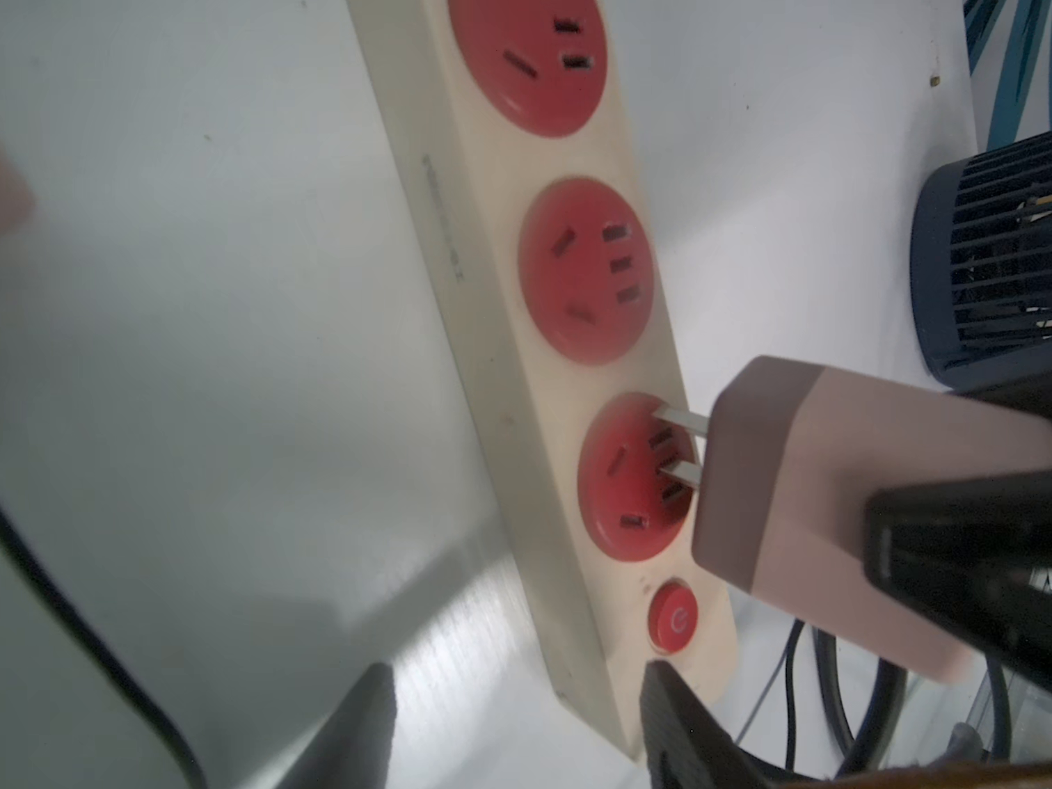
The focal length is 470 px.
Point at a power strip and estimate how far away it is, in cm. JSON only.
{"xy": [492, 76], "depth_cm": 8.6}
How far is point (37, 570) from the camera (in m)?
0.076
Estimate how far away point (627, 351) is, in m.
0.106
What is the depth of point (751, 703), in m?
0.185
